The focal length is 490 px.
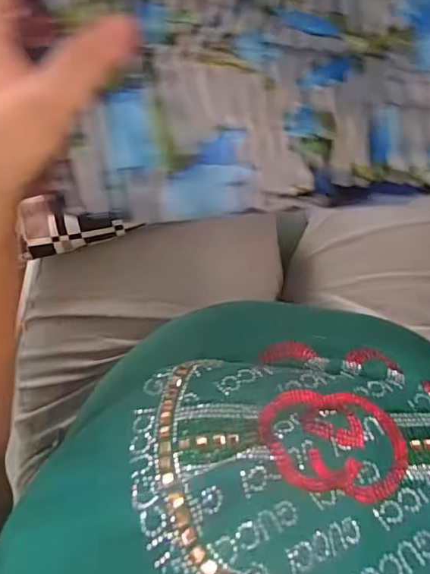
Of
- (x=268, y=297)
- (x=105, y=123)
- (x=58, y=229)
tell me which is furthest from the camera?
(x=268, y=297)

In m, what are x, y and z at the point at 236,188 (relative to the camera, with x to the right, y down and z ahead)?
(0.011, -0.052, 0.249)

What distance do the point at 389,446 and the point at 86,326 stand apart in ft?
0.893

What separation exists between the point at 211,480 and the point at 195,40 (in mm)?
197

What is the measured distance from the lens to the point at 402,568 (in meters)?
0.226

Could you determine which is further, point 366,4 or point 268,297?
point 268,297

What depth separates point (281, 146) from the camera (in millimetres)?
252

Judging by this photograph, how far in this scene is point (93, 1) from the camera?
0.212 meters

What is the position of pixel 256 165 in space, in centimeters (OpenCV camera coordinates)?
(2.2, -6.5, 24.9)

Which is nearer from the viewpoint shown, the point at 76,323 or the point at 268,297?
the point at 76,323

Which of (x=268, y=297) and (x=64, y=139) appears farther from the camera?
(x=268, y=297)

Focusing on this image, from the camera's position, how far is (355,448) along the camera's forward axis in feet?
0.852

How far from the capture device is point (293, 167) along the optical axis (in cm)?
25.7

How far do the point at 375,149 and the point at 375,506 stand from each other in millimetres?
171

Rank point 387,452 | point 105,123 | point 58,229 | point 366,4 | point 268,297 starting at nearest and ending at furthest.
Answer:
1. point 366,4
2. point 105,123
3. point 387,452
4. point 58,229
5. point 268,297

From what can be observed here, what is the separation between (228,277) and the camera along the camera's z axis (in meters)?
0.490

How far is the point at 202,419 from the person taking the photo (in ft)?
0.838

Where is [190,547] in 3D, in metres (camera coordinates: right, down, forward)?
(-0.008, 0.097, 0.218)

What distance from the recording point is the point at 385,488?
248 millimetres

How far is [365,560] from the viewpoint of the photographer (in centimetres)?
22.8

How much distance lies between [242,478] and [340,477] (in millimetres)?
50

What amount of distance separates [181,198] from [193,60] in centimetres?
6.9

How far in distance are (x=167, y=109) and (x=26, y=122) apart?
0.066m
